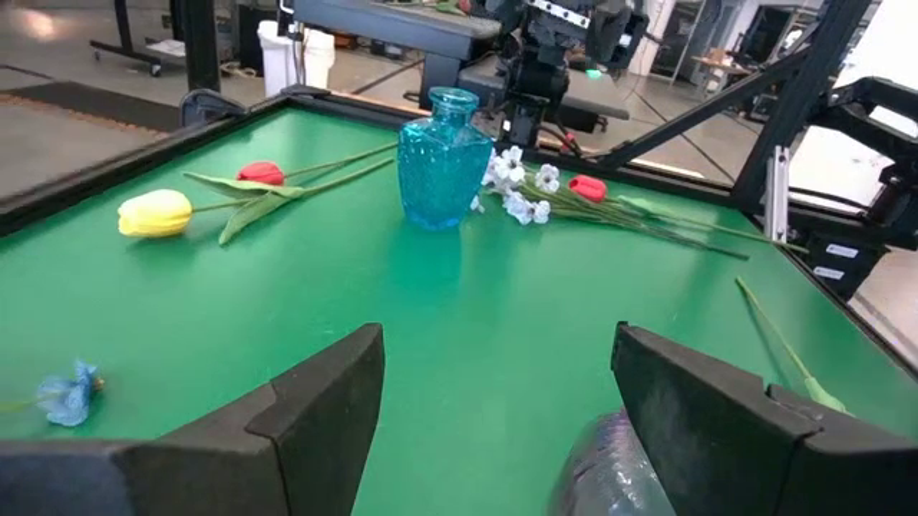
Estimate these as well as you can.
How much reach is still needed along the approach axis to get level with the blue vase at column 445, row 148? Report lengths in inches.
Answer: 12.7 in
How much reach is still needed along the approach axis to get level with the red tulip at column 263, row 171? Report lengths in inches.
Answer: 13.7 in
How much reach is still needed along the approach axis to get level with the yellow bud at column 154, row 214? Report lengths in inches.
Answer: 9.3 in
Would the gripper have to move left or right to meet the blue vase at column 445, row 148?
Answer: Left
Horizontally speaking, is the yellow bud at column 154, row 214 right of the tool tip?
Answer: No
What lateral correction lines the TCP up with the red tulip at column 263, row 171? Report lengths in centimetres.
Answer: Left: 20.2 cm
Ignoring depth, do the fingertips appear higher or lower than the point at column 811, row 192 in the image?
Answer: Lower
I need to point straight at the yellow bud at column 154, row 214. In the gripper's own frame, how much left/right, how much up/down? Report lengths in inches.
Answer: Left: 9.5 in / down: 1.1 in
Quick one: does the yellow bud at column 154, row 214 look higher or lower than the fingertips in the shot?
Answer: Higher
